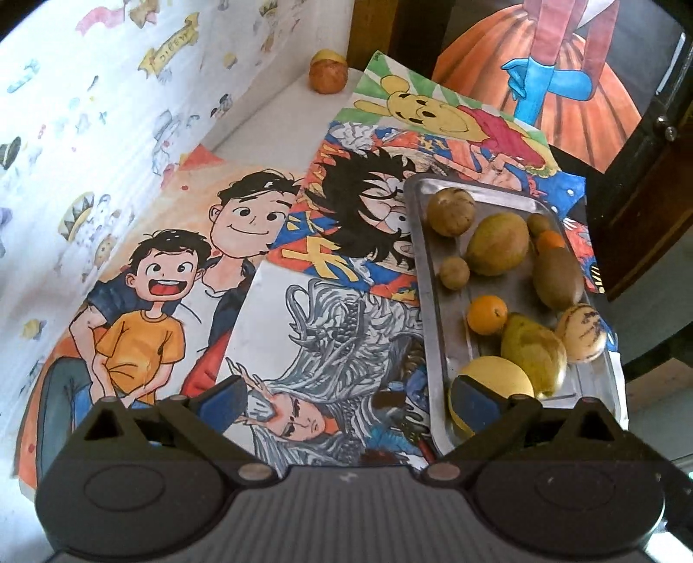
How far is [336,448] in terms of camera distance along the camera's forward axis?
185 millimetres

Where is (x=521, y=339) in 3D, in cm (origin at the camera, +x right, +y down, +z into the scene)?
(12.3, 2.8, 20.5)

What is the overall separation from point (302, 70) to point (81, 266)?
49.9 centimetres

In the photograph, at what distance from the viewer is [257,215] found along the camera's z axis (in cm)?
28.3

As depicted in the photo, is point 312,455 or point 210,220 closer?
point 312,455

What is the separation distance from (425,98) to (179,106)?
43.0cm

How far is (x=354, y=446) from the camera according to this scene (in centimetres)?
18.7

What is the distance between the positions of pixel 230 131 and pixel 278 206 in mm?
156

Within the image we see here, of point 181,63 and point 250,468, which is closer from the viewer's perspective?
point 250,468

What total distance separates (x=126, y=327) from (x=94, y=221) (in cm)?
8.5

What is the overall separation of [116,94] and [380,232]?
247mm

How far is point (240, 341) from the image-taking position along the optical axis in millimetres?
210

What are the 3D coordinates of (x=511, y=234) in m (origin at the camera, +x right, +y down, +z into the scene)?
(0.141, -0.057, 0.249)

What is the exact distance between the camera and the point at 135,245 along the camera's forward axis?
0.236 m

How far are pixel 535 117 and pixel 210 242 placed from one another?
834mm

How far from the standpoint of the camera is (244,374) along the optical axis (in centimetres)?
20.2

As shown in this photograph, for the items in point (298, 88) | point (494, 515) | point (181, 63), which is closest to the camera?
point (494, 515)

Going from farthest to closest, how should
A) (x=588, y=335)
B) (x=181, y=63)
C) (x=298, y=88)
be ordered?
(x=298, y=88) → (x=588, y=335) → (x=181, y=63)

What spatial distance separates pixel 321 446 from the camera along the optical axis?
18.5cm

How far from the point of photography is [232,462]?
0.061 m

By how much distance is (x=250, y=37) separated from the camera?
244 millimetres

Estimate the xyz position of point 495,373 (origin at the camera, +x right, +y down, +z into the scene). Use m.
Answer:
(0.088, 0.044, 0.176)
